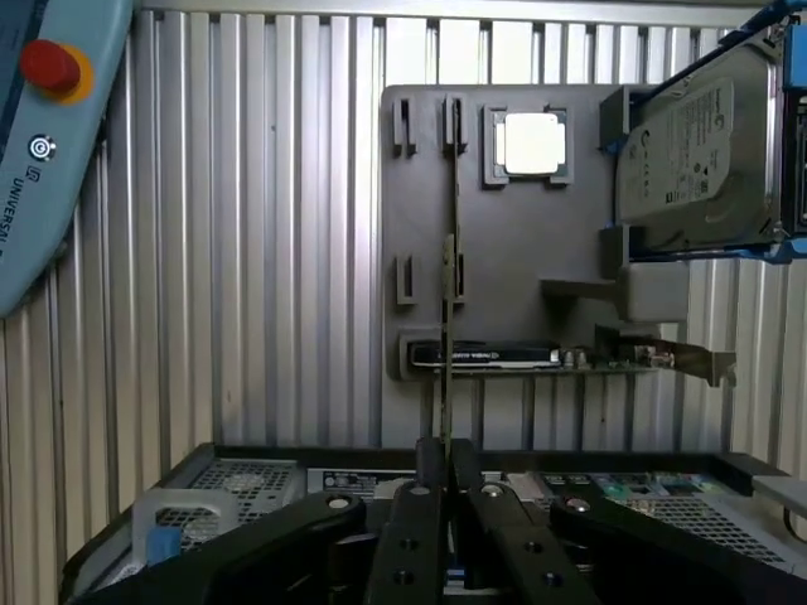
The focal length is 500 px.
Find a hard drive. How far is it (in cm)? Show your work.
Position in the image: (708, 177)
Opposite edges: (700, 69), (716, 248)
Size in pixels = sqrt((716 - 700)**2 + (248 - 69)**2) = 180 px
Real size ~ 9.8 cm
Depth = focal length * real size / size in pixels = 500 * 9.8 / 180 = 27.2 cm
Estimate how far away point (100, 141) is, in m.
0.359
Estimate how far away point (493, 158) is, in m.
0.352
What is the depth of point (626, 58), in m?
0.370
